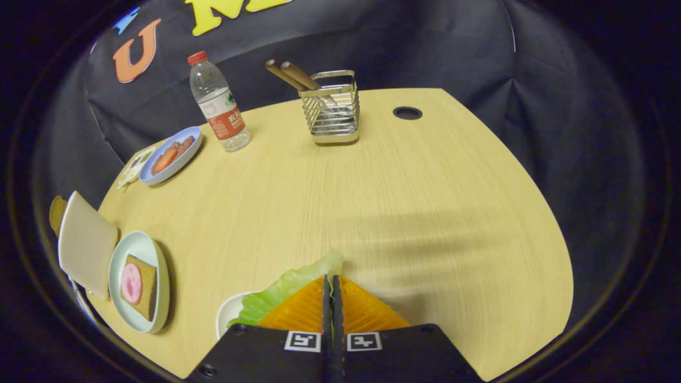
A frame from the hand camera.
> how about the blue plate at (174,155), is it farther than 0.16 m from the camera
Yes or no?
Yes
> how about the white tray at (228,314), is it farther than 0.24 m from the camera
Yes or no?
No
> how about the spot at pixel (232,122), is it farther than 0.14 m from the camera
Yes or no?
Yes
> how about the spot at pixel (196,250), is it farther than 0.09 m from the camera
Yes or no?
Yes
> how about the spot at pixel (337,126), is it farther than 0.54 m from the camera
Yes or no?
No
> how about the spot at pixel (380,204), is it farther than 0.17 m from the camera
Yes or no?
Yes
